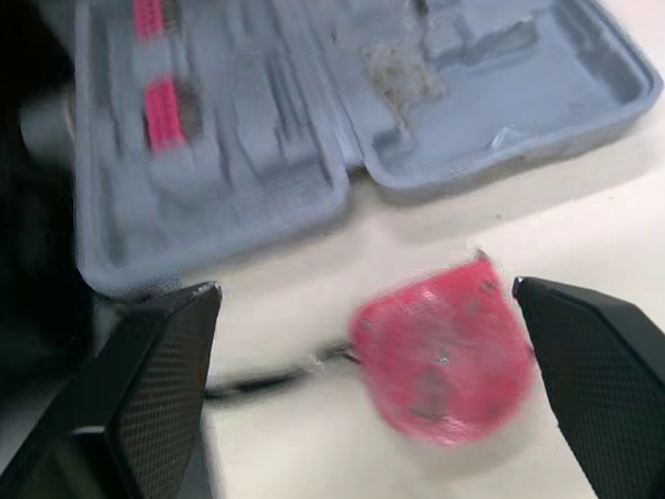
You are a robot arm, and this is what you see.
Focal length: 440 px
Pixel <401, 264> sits 18 centimeters from the camera.
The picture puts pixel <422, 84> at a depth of 21 centimeters.
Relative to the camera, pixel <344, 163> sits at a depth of 19 centimeters.
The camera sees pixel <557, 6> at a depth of 21 centimeters.
